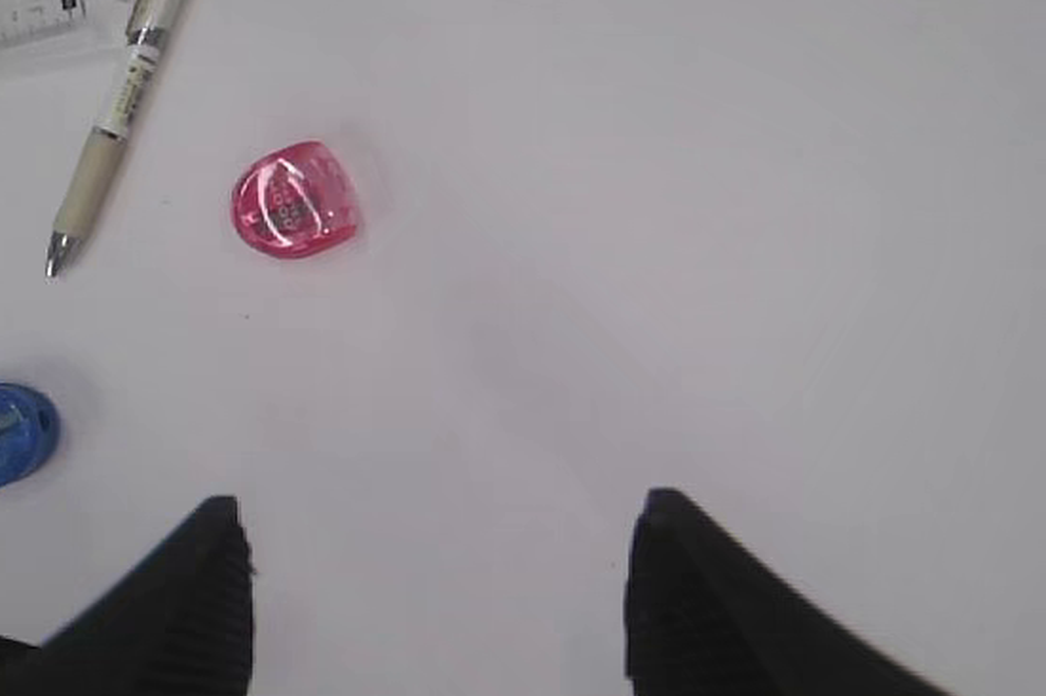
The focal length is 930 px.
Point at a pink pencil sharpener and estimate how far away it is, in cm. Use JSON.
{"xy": [293, 203], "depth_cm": 32.1}
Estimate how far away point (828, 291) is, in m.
0.334
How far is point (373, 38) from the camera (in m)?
0.337
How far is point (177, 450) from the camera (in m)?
0.338
